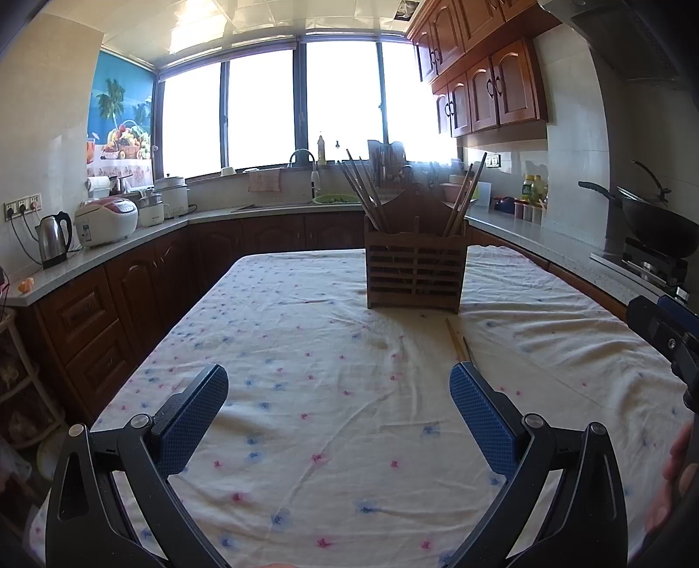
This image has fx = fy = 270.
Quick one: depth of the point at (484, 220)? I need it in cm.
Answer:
91.5
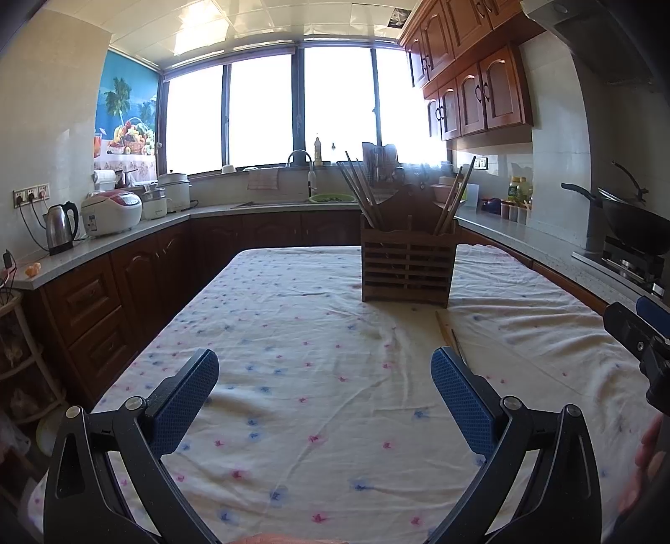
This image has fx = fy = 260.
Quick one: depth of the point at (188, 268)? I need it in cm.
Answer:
142.3
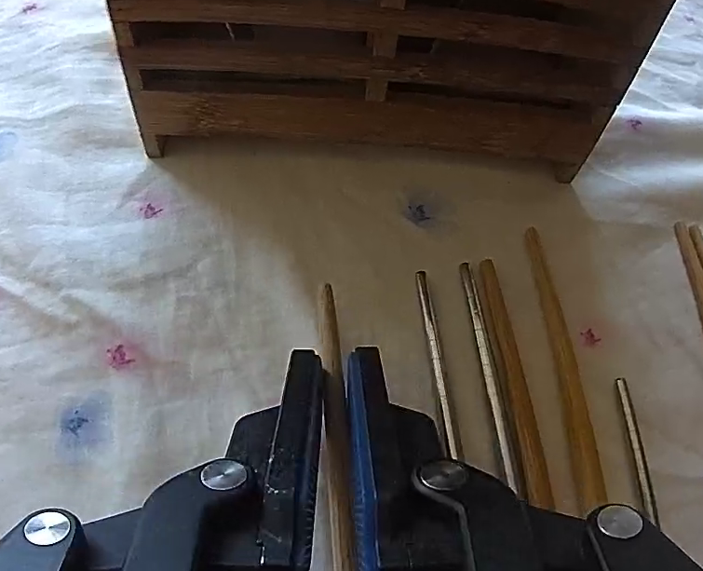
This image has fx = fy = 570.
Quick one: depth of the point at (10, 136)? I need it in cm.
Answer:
16.0
